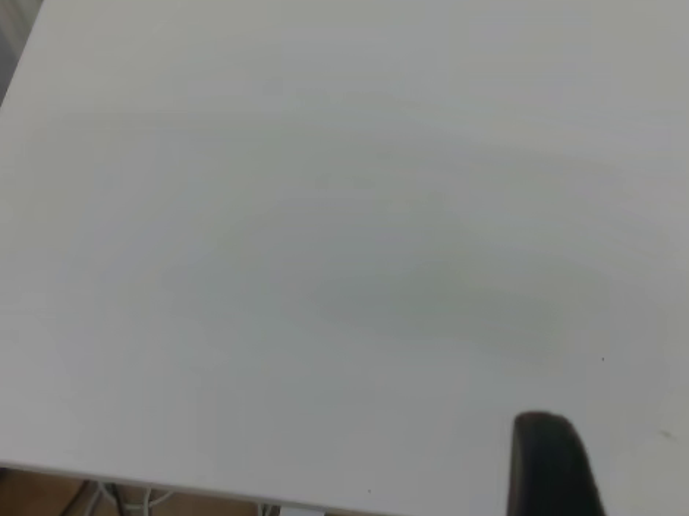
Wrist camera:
<question>Range to the point at (x=173, y=2)?
1: 133.3 centimeters
2: 288.0 centimeters
3: 61.7 centimeters</question>
<answer>3</answer>
<question>Range to the point at (x=9, y=386)?
1: 49.9 centimeters
2: 10.6 centimeters
3: 23.0 centimeters</question>
<answer>1</answer>
<question>Range to the point at (x=358, y=169)?
1: 54.6 centimeters
2: 105.5 centimeters</question>
<answer>1</answer>
<question>Range to the point at (x=169, y=361)?
1: 22.9 centimeters
2: 49.8 centimeters
3: 10.6 centimeters</question>
<answer>2</answer>
<question>Range to the point at (x=636, y=320)?
1: 95.4 centimeters
2: 48.7 centimeters
3: 24.8 centimeters</question>
<answer>2</answer>
<question>Range to the point at (x=408, y=204)?
1: 115.1 centimeters
2: 53.2 centimeters</question>
<answer>2</answer>
<question>Between the point at (x=169, y=361) and the point at (x=9, y=386), what's the distance?
1: 8.6 centimeters
2: 34.9 centimeters
3: 70.4 centimeters
4: 17.4 centimeters</question>
<answer>1</answer>
